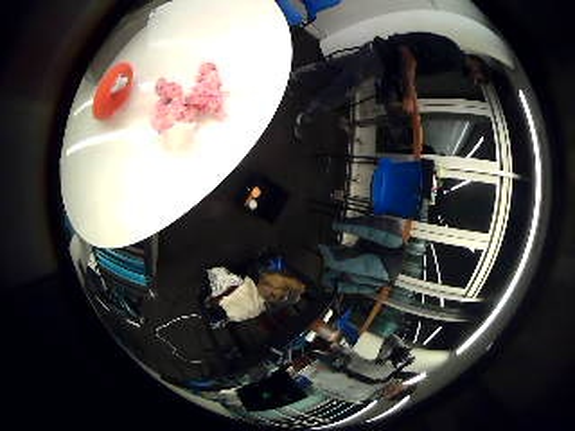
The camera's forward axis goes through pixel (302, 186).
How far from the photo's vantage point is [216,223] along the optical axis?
86.2 cm

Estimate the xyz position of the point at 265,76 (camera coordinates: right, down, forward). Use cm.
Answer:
(-11.0, -30.6, 30.5)

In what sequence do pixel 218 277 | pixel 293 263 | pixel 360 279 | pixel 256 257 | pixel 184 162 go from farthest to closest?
pixel 293 263
pixel 256 257
pixel 360 279
pixel 218 277
pixel 184 162

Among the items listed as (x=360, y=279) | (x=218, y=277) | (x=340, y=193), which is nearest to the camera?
(x=218, y=277)

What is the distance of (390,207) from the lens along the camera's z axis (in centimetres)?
93.2

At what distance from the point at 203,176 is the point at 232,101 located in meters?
0.191

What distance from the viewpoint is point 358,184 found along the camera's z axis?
2.260 metres

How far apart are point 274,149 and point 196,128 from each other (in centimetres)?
101.1

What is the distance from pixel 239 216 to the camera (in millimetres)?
996

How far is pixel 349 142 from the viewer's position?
2.105 metres

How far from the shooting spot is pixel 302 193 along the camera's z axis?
4.869 feet

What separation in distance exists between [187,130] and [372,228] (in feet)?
3.774

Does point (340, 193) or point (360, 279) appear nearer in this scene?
point (360, 279)

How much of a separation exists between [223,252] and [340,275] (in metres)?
1.018

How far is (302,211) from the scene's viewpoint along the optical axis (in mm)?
1511

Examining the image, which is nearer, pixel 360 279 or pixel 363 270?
pixel 363 270

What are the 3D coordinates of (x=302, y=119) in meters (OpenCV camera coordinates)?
(-0.010, -0.624, 1.219)

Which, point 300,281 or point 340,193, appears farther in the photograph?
point 340,193

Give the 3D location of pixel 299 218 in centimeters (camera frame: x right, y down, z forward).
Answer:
(-5.2, 38.9, 147.8)

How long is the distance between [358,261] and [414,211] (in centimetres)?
54.4

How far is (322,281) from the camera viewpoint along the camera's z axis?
1.053 m

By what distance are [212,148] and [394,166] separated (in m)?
1.136

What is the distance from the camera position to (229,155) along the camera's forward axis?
0.934 ft
